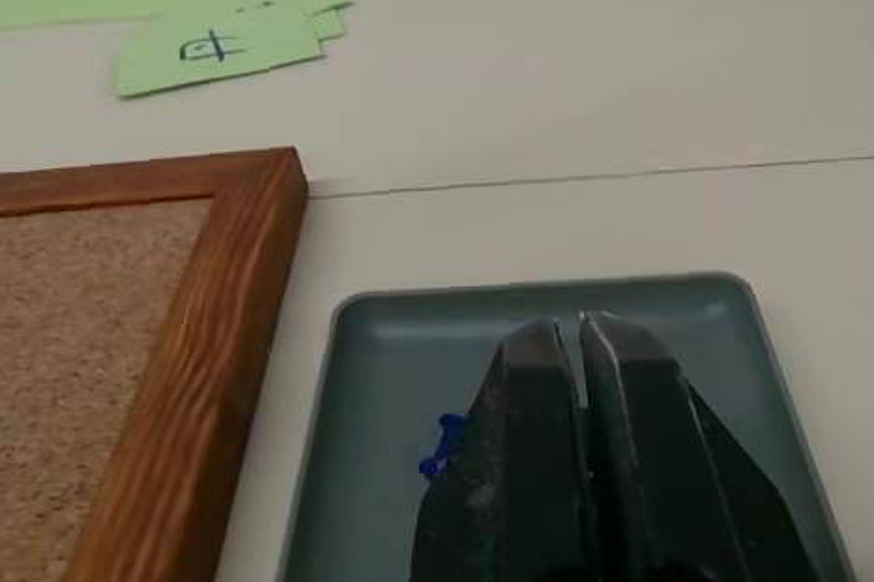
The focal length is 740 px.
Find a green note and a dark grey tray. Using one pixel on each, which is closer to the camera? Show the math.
Green note: at (178, 49), depth ~ 29.6 cm
Dark grey tray: at (407, 358), depth ~ 16.2 cm
Compare the depths: 16.2 < 29.6
Closer: dark grey tray
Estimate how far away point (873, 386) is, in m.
0.158
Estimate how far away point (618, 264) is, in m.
0.191
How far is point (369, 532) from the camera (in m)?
0.133
